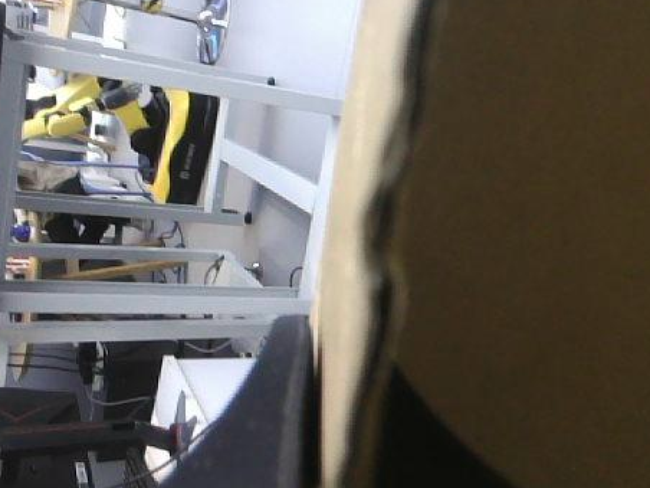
Checking: how far is point (160, 108) from my camera right now in cm? Tell me briefly.
=> Maybe 412 cm.
Does point (217, 320) or point (225, 248) sit farther from the camera? Tell me briefly.
=> Point (225, 248), it's more distant.
Work out which of point (246, 45) and point (275, 419) is closer to the camera. Tell me briefly.
=> Point (275, 419) sits closer.
For this image, is the camera closer to point (190, 23) or not, when compared with point (317, 22)? Yes or no?
=> No
Find the real distance, not the image one, between point (246, 45) and point (317, 22). Report lengths in cm. Tell me briefly.
=> About 73 cm.
How distant is point (225, 248) from point (275, 419) in cm? Tell me briefly.
=> Roughly 337 cm in a straight line.
